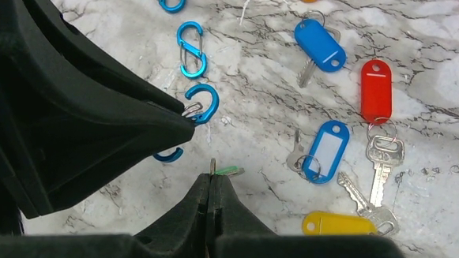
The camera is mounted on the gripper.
- In the wrist camera's frame, what's the left/right, up/down and forward/back translation from the silver key at 385,158 to the blue tag at 321,164? Use cm.
- 4.4 cm left, then 0.5 cm down, then 0.5 cm forward.
- The gripper's maximum opening is 0.9 cm. Is the blue tag narrow enough to go between the fingers?
- No.
